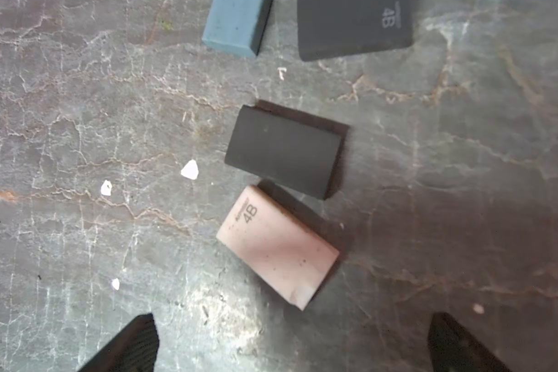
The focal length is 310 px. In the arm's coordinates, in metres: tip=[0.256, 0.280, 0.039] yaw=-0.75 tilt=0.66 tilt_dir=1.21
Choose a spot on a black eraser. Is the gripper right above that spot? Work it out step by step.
Black eraser: pixel (357, 18)
Where the gripper would land: (314, 307)
Offset right in the image ≈ 0.020 m
Offset up in the image ≈ 0.105 m
Image right, in the arm's axes = (cos(yaw), sin(yaw)) = (cos(-0.75), sin(-0.75)) = (0.732, -0.682)
Image up, in the arm's axes = (-sin(yaw), cos(yaw)) = (0.682, 0.732)
Move = offset right × image right + offset up × image up = 0.020 × (0.732, -0.682) + 0.105 × (0.682, 0.732) = (0.086, 0.063) m
Goal = tip + move = (0.256, 0.280) + (0.086, 0.063) = (0.342, 0.343) m
Distance to move = √(0.086² + 0.063²) = 0.107 m
Lined up (within 0.02 m)? 0.107 ≥ 0.02, so no
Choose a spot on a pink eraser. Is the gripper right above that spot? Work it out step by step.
Pink eraser: pixel (286, 253)
Where the gripper would land: (314, 307)
Offset right in the image ≈ -0.008 m
Offset up in the image ≈ 0.020 m
Image right, in the arm's axes = (cos(yaw), sin(yaw)) = (cos(-0.75), sin(-0.75)) = (0.732, -0.682)
Image up, in the arm's axes = (-sin(yaw), cos(yaw)) = (0.682, 0.732)
Move = offset right × image right + offset up × image up = -0.008 × (0.732, -0.682) + 0.020 × (0.682, 0.732) = (0.008, 0.020) m
Goal = tip + move = (0.256, 0.280) + (0.008, 0.020) = (0.264, 0.300) m
Distance to move = √(0.008² + 0.020²) = 0.022 m
Lined up (within 0.02 m)? 0.022 ≥ 0.02, so no
